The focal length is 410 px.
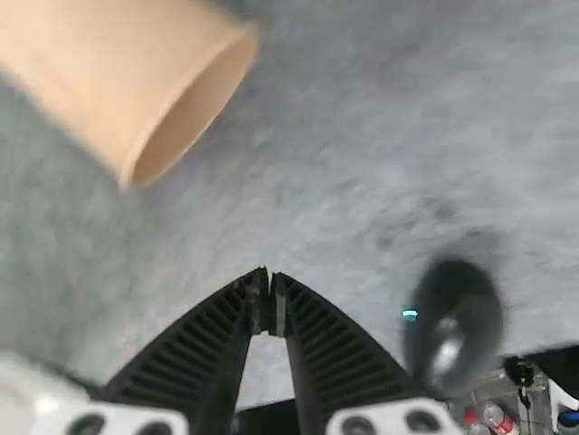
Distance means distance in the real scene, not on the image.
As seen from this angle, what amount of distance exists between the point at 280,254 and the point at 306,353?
0.116 metres

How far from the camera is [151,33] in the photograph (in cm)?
10.4

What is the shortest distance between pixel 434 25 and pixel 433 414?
0.487 ft

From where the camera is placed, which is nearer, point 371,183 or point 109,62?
point 109,62

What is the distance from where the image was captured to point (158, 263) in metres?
0.214

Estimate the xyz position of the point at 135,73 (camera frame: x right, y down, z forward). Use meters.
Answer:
(-0.037, -0.035, 0.102)

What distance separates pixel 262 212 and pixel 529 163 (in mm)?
127

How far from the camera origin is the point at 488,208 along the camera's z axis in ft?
0.663

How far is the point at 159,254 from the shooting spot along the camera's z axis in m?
0.212

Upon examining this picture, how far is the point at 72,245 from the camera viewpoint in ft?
0.688

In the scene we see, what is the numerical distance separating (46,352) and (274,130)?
0.623 feet

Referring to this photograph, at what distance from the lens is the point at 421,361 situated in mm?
228

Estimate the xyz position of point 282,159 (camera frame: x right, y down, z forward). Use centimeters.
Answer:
(-0.1, -2.5, 19.0)

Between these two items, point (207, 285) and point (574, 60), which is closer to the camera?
point (574, 60)

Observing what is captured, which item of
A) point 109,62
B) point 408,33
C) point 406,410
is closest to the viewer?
point 406,410

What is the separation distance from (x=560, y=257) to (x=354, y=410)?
0.191m

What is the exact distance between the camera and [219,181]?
19.4cm

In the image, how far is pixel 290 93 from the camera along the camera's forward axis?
177 mm

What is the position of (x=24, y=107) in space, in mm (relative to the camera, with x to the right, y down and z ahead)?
(-113, -46, 178)

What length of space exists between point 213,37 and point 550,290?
0.715 feet

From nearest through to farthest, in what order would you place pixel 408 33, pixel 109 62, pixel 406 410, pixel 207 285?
pixel 406 410 → pixel 109 62 → pixel 408 33 → pixel 207 285

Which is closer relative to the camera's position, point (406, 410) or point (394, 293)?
point (406, 410)

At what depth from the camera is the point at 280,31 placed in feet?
0.546
